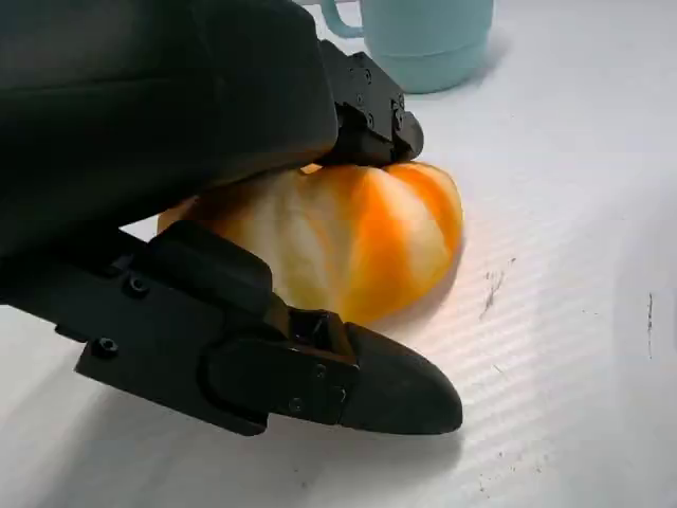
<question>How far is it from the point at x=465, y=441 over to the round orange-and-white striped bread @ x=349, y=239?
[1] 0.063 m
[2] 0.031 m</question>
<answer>1</answer>
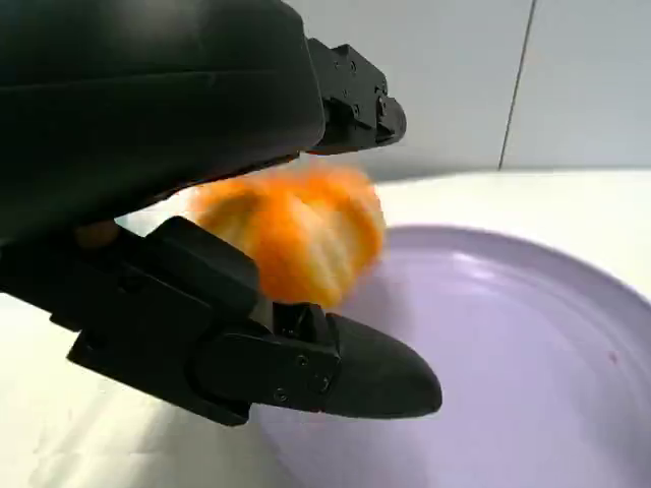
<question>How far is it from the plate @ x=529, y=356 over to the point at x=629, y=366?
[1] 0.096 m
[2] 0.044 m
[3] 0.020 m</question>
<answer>2</answer>
